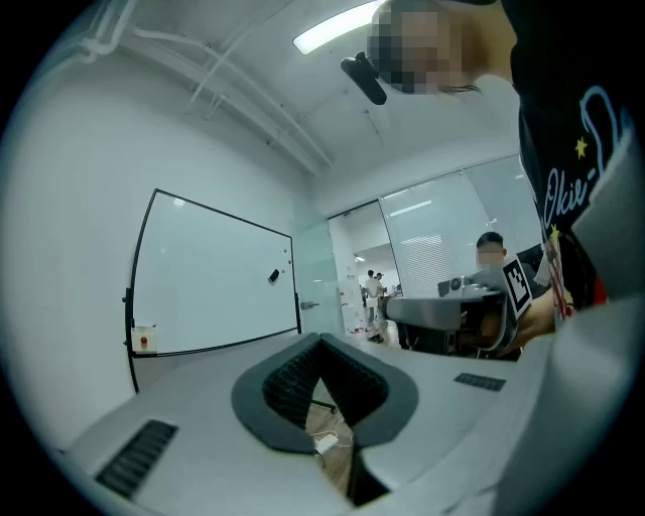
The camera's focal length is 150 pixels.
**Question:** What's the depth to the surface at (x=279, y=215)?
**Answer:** 1.84 metres.

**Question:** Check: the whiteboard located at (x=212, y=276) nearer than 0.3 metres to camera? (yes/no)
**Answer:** No.

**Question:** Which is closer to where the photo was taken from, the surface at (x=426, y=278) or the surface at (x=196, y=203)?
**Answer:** The surface at (x=196, y=203).

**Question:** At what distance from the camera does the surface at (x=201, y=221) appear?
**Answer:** 0.74 metres.

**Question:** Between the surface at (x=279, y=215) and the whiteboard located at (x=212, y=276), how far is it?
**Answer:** 1.27 metres.

